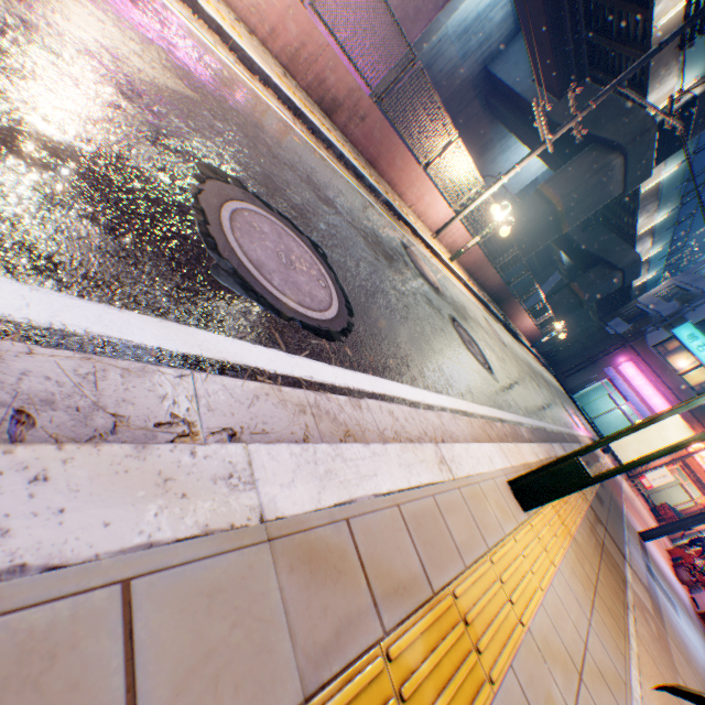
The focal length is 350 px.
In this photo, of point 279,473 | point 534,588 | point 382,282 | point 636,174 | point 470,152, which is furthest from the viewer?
point 470,152

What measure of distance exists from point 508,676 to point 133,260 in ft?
7.14

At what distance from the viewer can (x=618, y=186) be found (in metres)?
17.3

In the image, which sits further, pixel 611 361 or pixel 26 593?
pixel 611 361

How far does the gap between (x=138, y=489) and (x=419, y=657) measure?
3.15 ft

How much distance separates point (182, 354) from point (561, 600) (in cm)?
259

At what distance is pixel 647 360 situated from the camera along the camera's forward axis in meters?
27.8

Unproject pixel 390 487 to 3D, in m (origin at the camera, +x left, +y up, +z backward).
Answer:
(-0.16, -0.56, -1.47)

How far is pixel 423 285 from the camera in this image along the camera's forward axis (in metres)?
6.43

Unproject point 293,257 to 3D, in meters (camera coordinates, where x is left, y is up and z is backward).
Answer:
(0.44, 0.72, -2.66)

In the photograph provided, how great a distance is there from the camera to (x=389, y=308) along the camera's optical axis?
3830mm

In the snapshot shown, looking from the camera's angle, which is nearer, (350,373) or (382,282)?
(350,373)

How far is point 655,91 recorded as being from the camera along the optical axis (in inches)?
560

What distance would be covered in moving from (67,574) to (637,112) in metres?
21.8

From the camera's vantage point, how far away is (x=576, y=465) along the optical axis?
2.45 meters

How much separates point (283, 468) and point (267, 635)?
41 centimetres

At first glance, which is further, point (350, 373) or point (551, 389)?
point (551, 389)

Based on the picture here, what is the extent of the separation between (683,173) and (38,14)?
28.1 meters

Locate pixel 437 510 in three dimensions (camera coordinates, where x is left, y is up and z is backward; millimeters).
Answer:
(-403, -746, -1663)

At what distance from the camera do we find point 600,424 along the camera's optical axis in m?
31.5

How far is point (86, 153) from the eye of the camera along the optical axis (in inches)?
61.8

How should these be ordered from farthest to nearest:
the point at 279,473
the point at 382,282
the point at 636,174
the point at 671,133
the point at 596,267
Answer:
the point at 596,267 > the point at 636,174 > the point at 671,133 > the point at 382,282 > the point at 279,473

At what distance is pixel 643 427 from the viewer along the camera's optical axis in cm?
230
